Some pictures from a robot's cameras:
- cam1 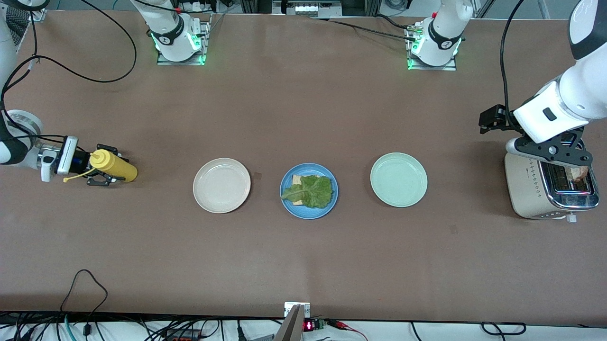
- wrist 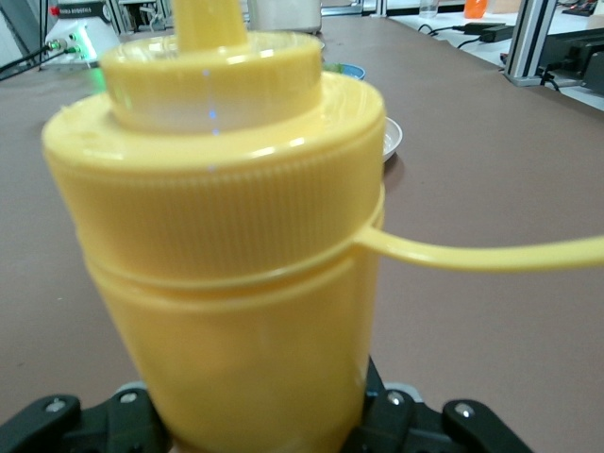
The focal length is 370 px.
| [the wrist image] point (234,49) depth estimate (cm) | 7 |
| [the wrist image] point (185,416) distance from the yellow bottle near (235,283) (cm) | 5 |
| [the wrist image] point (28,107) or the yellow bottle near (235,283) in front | yellow bottle near (235,283) |
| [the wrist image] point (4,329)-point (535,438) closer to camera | point (535,438) |
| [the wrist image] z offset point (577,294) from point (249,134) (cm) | 17 |
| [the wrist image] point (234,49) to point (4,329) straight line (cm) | 28 |
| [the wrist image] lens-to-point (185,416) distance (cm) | 9 |
